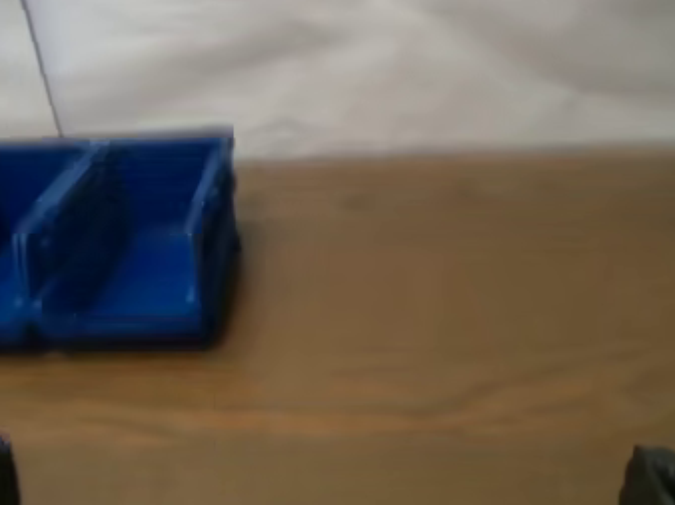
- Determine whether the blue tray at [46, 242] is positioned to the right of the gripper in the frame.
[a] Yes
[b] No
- [b]
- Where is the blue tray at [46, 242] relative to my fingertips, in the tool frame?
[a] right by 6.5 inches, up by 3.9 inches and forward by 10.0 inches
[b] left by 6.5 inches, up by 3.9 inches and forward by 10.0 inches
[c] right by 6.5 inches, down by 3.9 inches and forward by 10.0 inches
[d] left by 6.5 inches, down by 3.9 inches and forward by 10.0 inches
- [d]
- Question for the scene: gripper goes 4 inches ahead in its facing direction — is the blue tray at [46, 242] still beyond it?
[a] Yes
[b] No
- [a]
